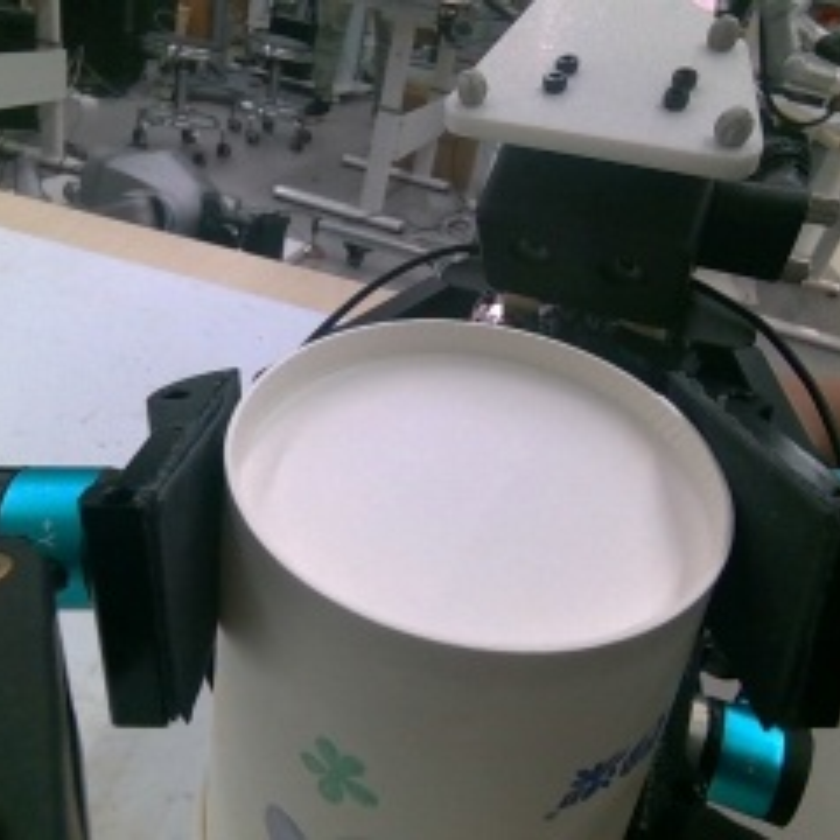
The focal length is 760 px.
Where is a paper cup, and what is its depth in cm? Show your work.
Position in the image: (481, 516)
Opposite edges: (226, 575), (701, 600)
Size in the image = √((701 − 226)² + (600 − 575)²) = 476 px
Actual size ≈ 4.9 cm
Distance from the camera = focal length × actual size ÷ size in the image = 760 × 4.9 ÷ 476 = 7.8 cm
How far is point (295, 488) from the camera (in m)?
0.085
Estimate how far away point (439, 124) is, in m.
2.999
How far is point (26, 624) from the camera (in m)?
0.060
